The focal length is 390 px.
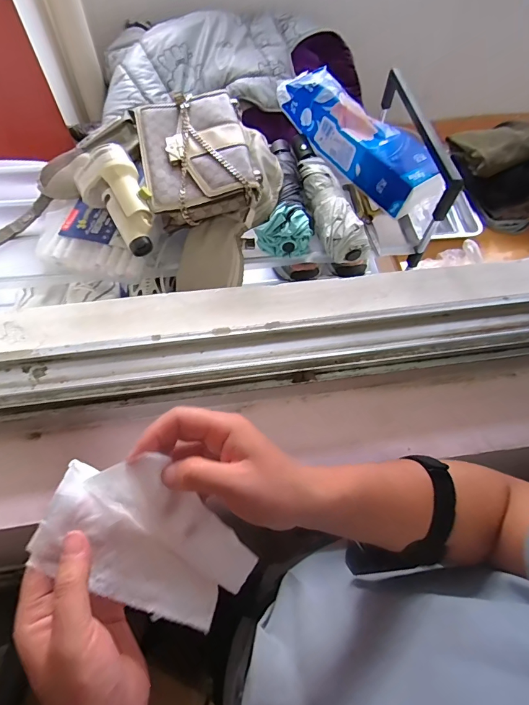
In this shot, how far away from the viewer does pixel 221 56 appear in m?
1.434

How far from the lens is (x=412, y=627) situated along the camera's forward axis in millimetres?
287

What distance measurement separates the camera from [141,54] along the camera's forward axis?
139.1 cm

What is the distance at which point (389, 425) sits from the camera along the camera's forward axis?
46.4cm

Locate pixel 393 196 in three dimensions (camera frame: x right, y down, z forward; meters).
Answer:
(0.208, -0.252, 0.620)

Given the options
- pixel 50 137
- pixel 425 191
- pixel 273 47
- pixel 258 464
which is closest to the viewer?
pixel 258 464

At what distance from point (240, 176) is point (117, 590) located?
49.8 cm

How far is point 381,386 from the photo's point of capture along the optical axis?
0.476 metres

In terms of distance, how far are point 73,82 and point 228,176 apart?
1.461m

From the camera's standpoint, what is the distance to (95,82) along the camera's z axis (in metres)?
1.528

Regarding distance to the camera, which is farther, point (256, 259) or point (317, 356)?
point (256, 259)

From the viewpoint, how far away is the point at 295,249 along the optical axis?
60.3 centimetres

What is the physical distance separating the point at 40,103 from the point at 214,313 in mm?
1102

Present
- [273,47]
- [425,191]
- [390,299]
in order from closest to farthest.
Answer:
1. [390,299]
2. [425,191]
3. [273,47]

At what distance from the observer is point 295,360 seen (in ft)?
1.492

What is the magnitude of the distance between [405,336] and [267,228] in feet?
0.855

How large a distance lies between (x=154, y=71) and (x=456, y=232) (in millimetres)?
1196

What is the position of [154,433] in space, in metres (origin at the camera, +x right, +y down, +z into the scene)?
(-0.075, 0.055, 0.263)

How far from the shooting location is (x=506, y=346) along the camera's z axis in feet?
1.530

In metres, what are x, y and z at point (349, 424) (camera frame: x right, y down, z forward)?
(0.100, 0.084, 0.453)

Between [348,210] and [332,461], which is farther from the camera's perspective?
[348,210]

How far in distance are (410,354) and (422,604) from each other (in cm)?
26.1

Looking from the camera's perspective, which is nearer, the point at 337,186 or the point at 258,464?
the point at 258,464
